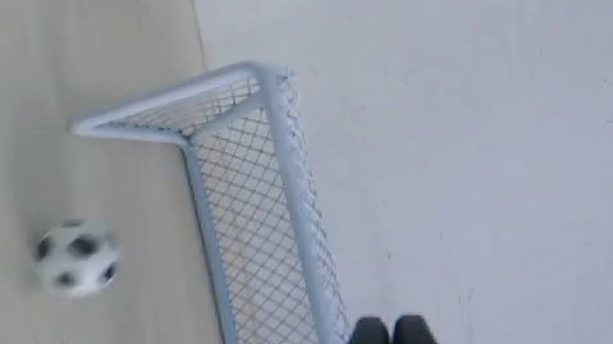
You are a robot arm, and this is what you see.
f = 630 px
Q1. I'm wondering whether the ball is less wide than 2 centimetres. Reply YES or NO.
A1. NO.

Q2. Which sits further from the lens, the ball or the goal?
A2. The goal is deeper.

